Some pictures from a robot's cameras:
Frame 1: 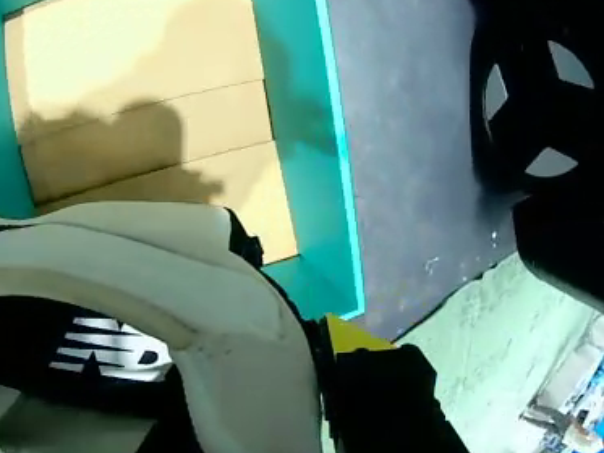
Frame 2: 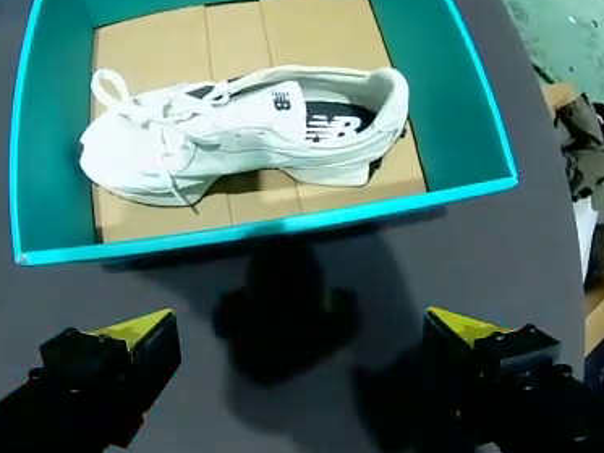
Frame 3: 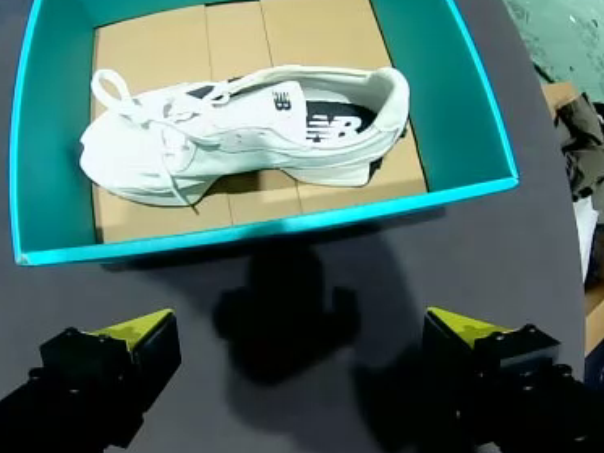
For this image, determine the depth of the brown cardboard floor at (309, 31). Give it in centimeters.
about 35.2 centimeters

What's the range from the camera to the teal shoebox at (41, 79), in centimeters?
about 20.4 centimeters

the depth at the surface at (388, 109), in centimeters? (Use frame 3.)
about 23.2 centimeters

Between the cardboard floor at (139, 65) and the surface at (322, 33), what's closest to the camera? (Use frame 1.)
the surface at (322, 33)

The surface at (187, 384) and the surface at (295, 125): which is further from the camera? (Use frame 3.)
the surface at (187, 384)

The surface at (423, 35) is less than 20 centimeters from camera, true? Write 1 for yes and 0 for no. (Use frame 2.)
0

